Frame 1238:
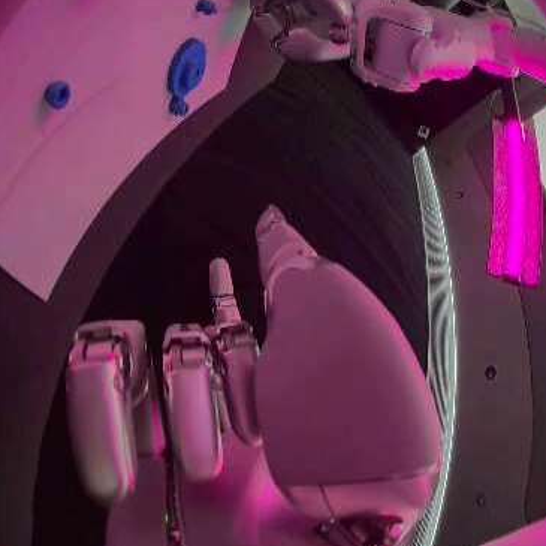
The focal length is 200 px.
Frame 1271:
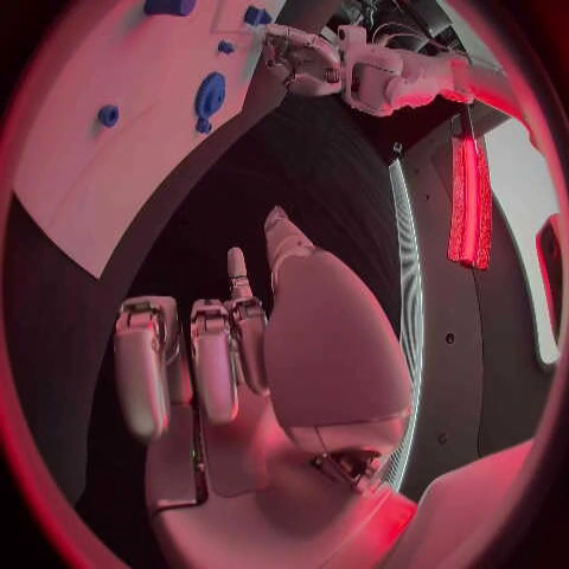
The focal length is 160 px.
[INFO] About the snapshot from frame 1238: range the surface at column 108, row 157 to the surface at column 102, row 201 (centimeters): 4.7
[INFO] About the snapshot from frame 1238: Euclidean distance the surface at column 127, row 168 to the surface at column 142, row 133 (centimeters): 3.8
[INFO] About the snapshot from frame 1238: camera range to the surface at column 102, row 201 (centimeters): 18.4
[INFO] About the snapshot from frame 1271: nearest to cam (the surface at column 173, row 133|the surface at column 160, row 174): surface at column 173, row 133
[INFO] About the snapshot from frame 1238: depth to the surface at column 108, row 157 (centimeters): 15.9
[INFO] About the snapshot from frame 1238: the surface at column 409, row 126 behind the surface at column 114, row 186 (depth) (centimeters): 189.3
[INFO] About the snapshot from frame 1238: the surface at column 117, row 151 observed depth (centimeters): 16.9
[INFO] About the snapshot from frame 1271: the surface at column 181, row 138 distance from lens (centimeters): 17.6
